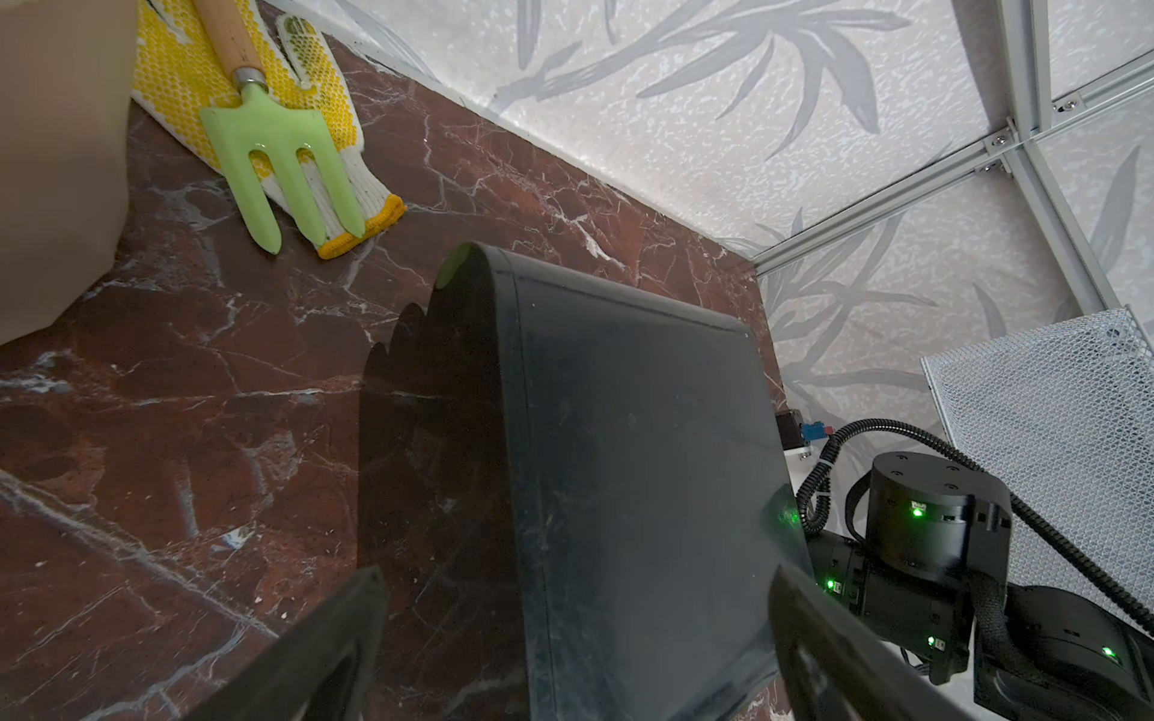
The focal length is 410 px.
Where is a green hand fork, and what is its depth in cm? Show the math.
Position in the image: (270, 128)
Endpoints: (212, 145), (298, 109)
Span in pixels = √((298 - 212)² + (145 - 109)²) = 93 px
True span ≈ 5.7 cm
Depth = focal length × true span / span in pixels = 410 × 5.7 / 93 = 25.1 cm
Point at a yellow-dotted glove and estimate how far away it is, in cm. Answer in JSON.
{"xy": [182, 83], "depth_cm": 24.7}
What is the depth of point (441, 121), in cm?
38.3
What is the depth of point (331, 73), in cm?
31.2
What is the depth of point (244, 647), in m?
0.206
